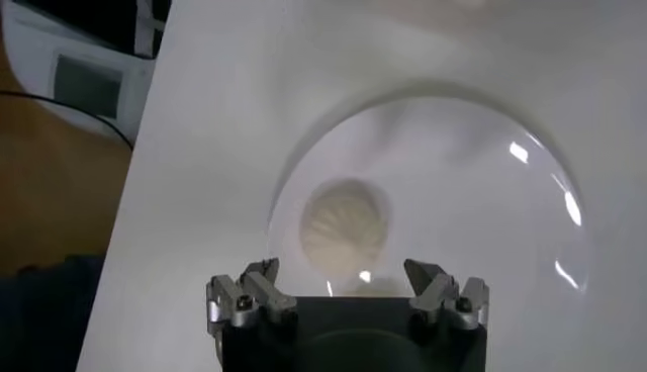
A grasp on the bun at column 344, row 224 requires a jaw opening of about 8.7 centimetres.
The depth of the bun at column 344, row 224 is 33.9 centimetres.
